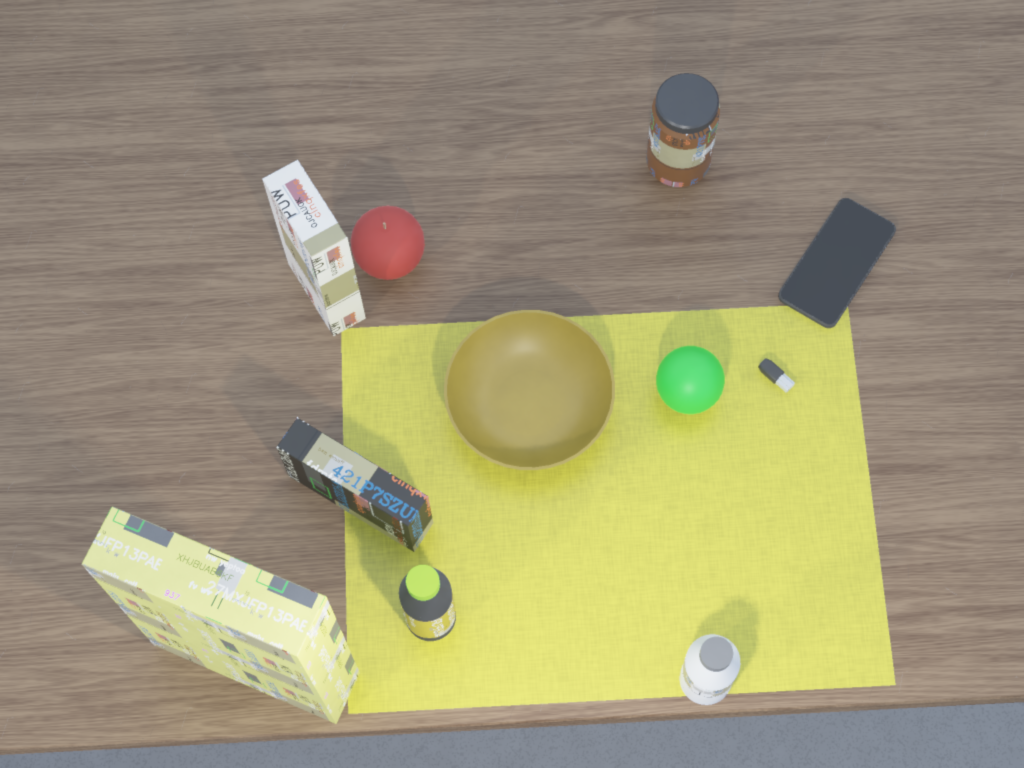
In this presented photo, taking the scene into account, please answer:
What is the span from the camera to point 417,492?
1.732m

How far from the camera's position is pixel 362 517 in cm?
180.4

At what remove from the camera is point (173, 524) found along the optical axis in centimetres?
182.1

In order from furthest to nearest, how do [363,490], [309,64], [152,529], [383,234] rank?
[309,64], [383,234], [363,490], [152,529]

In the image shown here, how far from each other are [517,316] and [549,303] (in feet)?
0.199

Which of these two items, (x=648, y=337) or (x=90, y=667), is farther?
(x=648, y=337)

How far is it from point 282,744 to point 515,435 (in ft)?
3.088

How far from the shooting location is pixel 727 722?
259.8cm

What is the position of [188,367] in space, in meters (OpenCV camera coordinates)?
(-0.334, -0.017, 1.880)

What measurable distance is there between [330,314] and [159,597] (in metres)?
0.445

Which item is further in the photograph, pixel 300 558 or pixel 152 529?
pixel 300 558

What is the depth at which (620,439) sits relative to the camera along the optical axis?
1.846 metres

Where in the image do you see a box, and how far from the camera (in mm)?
[225,614], 1476 mm

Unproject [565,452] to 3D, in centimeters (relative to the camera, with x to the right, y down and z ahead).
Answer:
(5.3, 6.8, 181.7)

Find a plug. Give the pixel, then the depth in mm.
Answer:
[775, 374], 1855 mm

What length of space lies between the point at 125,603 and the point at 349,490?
248 millimetres

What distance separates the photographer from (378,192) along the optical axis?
1.949 metres

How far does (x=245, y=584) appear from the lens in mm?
1485

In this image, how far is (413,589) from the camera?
165.1 centimetres
